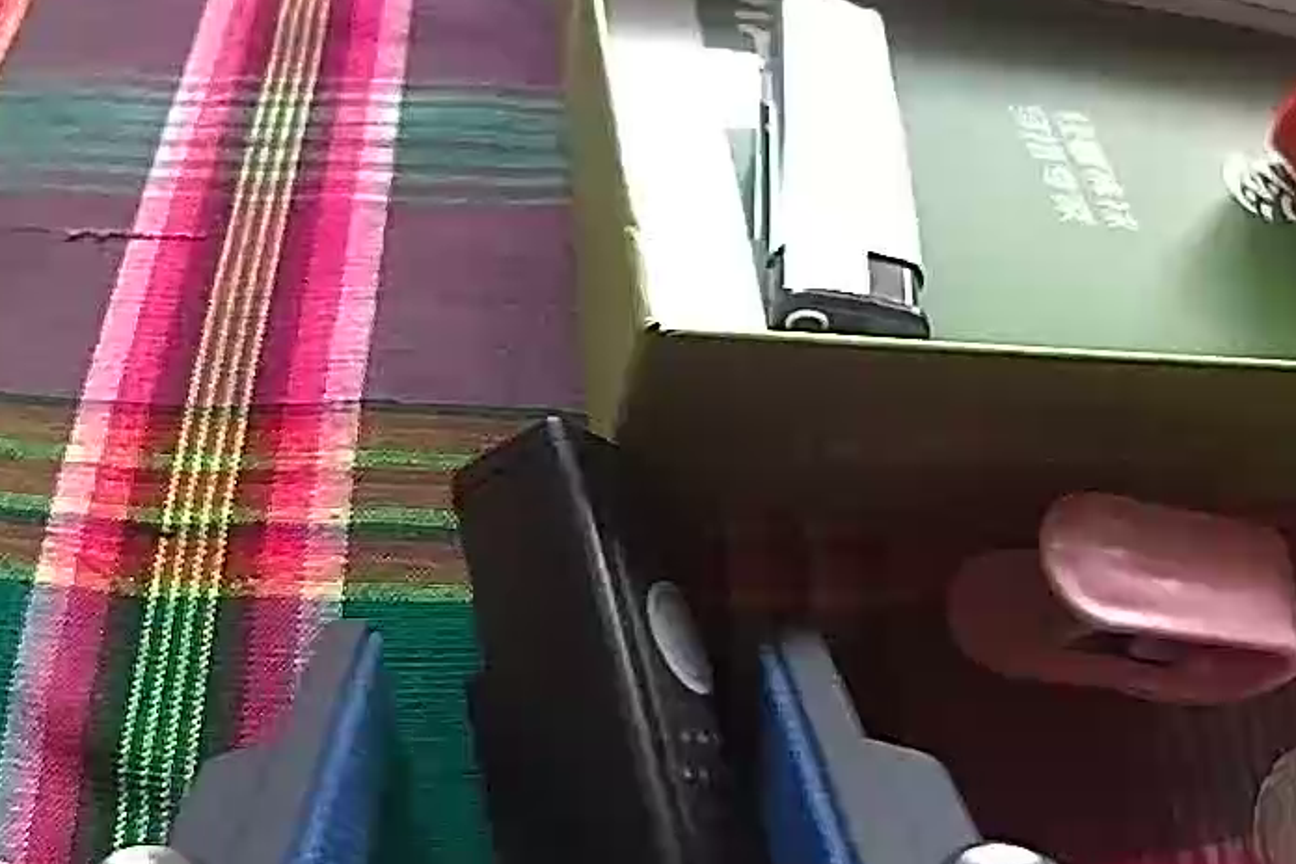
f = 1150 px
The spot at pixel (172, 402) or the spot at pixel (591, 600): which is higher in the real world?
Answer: The spot at pixel (591, 600)
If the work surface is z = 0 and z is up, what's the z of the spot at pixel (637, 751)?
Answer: 26 millimeters
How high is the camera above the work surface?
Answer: 126 millimeters
